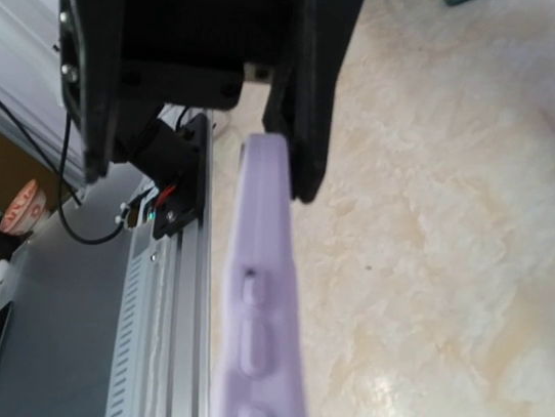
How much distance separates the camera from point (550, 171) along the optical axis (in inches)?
11.46

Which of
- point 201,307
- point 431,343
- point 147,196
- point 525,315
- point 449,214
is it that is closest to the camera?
point 525,315

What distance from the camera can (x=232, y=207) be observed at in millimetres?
506

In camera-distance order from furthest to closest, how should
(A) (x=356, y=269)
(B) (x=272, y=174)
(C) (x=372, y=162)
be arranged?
(C) (x=372, y=162) > (A) (x=356, y=269) > (B) (x=272, y=174)

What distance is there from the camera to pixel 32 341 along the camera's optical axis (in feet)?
2.111

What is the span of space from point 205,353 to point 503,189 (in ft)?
0.827

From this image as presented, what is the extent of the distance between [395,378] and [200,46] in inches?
8.02

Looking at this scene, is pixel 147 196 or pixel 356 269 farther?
pixel 147 196

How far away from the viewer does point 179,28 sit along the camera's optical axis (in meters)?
0.186

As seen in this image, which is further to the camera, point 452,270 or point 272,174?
point 452,270

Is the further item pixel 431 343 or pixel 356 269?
pixel 356 269

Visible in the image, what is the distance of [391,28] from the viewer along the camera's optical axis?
0.505 meters

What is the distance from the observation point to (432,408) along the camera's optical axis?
256 mm

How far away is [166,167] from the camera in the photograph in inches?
23.07

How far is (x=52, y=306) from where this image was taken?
661mm

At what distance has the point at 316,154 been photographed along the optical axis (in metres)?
0.147

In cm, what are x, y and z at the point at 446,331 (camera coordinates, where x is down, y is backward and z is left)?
(6.8, -27.8, -9.4)

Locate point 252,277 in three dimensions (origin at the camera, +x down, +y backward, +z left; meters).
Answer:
(0.011, -0.085, 0.004)

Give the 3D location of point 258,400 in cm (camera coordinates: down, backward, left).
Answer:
(2.3, -6.2, 0.2)

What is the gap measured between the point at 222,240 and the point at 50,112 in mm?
475

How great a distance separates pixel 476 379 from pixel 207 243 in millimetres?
302

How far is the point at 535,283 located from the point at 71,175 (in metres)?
0.783

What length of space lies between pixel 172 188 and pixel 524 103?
383mm
